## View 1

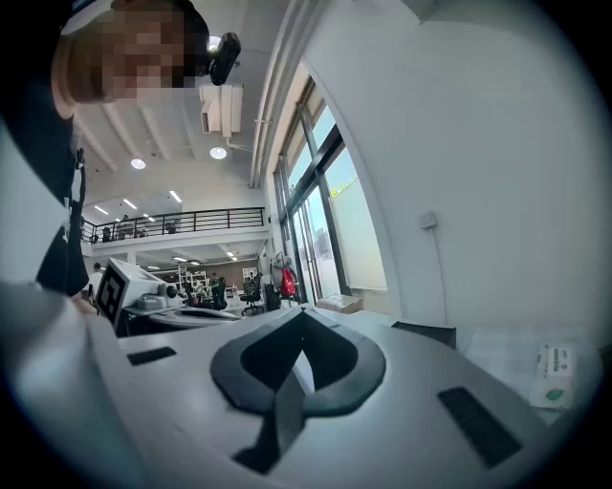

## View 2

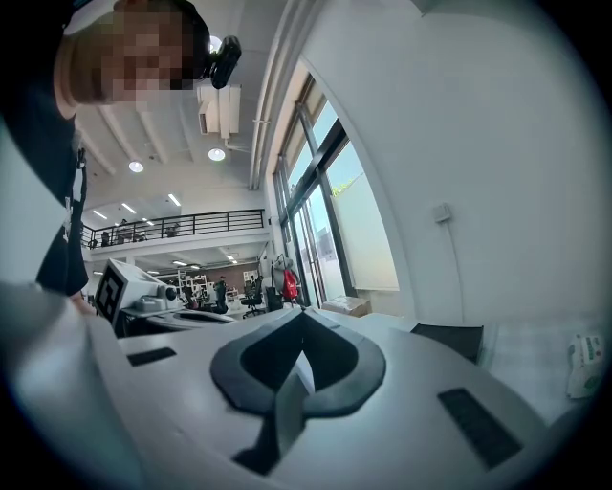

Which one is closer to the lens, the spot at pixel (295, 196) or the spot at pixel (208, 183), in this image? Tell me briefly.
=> I'd say the spot at pixel (295, 196).
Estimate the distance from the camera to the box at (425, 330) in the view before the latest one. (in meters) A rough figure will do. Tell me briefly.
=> Depth: 0.4 m.
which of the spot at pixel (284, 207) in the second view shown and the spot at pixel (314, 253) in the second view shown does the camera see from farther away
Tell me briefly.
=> The spot at pixel (284, 207) in the second view shown.
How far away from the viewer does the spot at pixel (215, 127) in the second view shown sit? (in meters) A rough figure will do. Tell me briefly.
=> Roughly 3.2 m.
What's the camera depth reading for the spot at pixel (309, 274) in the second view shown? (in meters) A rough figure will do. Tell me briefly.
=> It's 3.0 m away.
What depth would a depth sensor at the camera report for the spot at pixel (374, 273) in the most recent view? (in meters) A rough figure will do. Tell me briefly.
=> Approximately 1.5 m.
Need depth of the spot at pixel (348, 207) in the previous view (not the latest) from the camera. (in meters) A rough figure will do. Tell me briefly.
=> Estimated at 1.8 m.
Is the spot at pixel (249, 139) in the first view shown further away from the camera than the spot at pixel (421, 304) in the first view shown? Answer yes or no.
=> yes
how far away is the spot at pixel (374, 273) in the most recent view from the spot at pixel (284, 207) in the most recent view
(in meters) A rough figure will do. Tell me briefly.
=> Roughly 3.1 m in a straight line.
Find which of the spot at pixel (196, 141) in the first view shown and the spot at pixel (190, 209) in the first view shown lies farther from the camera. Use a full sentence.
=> The spot at pixel (190, 209) in the first view shown is deeper.
